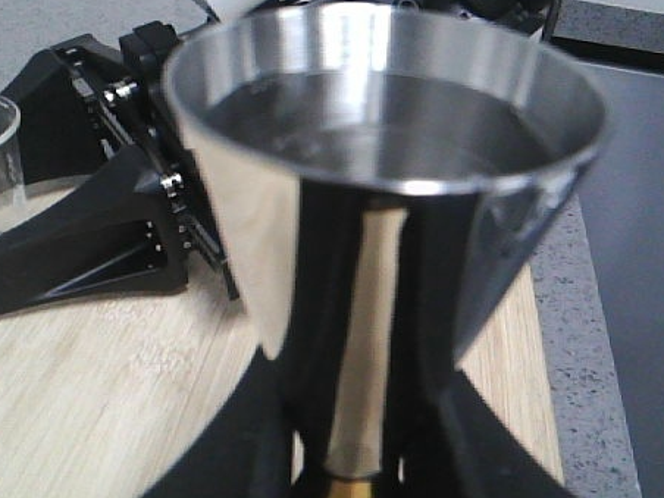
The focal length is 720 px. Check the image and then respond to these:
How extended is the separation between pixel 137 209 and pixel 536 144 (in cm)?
17.1

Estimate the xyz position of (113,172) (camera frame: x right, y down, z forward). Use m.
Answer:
(-0.071, -0.025, 0.240)

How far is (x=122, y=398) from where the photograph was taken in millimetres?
233

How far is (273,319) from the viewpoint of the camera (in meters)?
0.078

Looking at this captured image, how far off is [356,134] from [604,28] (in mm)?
671

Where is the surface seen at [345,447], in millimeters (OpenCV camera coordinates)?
(2, 23, 86)

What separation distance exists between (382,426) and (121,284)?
0.190m

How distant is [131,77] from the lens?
27.0 centimetres

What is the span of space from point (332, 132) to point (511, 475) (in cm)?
5.0

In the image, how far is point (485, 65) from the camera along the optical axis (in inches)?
3.88

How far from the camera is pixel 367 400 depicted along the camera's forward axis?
0.081m

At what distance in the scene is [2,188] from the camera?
0.245 m

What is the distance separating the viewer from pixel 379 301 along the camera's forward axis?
0.229ft

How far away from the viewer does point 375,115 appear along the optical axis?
0.101 metres

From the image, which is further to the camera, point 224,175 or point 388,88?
point 388,88

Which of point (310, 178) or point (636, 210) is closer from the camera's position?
point (310, 178)

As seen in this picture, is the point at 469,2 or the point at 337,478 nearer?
the point at 337,478

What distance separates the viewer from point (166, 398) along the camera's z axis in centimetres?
23.5

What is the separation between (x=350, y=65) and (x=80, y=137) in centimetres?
22.4

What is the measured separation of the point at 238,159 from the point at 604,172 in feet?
2.589

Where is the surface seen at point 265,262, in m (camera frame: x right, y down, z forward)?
(-0.007, 0.001, 0.073)

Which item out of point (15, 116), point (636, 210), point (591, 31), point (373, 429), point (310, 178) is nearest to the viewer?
point (310, 178)

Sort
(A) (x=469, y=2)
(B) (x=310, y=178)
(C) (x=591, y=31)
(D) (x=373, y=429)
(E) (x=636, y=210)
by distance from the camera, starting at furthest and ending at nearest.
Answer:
(E) (x=636, y=210) > (C) (x=591, y=31) > (A) (x=469, y=2) > (D) (x=373, y=429) > (B) (x=310, y=178)
